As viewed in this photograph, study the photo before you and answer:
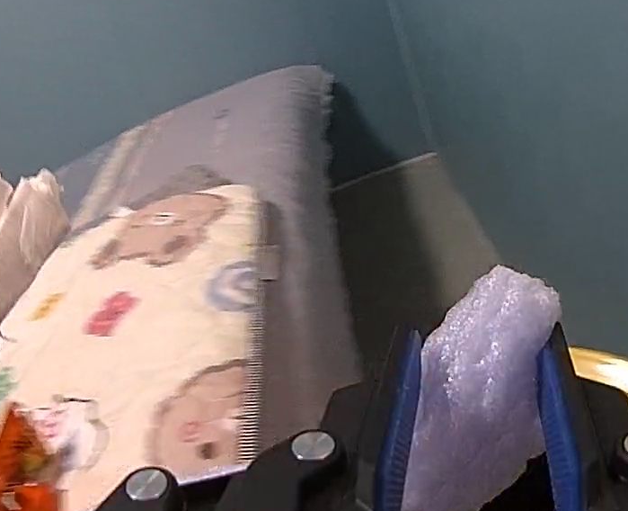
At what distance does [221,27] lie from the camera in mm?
1635

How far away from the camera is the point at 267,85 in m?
1.51

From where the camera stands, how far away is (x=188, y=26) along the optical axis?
163.5 cm

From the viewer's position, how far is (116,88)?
1.74 metres

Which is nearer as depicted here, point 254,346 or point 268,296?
point 254,346

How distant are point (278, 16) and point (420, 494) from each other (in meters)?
1.70

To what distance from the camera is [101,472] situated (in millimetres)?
453

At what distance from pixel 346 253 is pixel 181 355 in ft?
3.45

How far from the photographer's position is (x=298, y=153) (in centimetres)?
109.3

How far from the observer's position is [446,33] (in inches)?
36.11

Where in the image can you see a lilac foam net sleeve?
(476, 407)

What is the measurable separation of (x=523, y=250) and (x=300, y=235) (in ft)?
1.31

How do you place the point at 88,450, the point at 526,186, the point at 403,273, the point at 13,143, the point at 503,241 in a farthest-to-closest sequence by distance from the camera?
the point at 13,143
the point at 403,273
the point at 503,241
the point at 526,186
the point at 88,450

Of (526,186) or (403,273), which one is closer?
(526,186)

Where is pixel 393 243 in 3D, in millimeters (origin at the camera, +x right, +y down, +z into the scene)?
(219, -34, 1508)

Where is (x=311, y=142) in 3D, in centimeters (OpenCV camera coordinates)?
(-1.0, -24.8, 121.9)

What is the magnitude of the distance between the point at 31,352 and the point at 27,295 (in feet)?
0.58

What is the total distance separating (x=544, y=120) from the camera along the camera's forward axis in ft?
1.78
